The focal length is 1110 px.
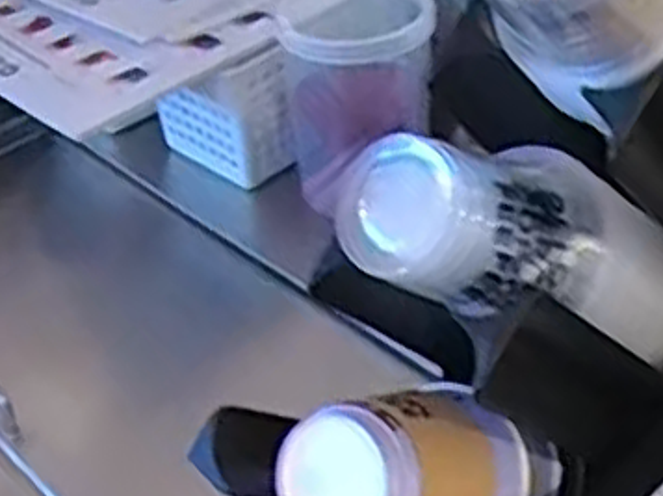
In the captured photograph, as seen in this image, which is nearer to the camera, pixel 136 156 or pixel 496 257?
pixel 496 257

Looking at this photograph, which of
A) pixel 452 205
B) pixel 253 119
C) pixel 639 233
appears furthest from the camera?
pixel 253 119

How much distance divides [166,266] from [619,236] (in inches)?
25.95

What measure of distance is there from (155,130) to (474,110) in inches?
21.94

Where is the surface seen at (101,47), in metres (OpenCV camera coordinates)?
(-0.181, -0.158, 0.870)

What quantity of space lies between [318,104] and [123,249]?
0.976ft

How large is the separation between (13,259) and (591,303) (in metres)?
0.796

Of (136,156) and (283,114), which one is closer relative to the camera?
(283,114)

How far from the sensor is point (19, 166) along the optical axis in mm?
1076

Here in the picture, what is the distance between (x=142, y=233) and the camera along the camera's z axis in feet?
3.532

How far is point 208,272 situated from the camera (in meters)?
1.086

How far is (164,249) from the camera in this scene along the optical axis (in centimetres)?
108.3

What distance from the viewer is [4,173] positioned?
1090 millimetres

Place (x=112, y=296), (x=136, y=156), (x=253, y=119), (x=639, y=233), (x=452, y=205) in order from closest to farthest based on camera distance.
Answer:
1. (x=452, y=205)
2. (x=639, y=233)
3. (x=253, y=119)
4. (x=136, y=156)
5. (x=112, y=296)

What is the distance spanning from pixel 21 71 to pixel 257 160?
204 mm

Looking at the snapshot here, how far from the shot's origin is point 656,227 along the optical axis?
51.9cm

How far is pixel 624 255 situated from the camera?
1.685 feet

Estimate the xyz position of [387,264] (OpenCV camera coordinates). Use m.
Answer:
(0.023, 0.007, 0.452)

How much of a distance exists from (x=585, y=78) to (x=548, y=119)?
7.0cm

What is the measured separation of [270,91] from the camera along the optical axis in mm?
887

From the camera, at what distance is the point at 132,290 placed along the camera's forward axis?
113.8 cm

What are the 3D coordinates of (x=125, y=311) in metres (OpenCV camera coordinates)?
(-0.215, 0.066, 1.162)

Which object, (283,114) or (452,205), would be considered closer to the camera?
(452,205)
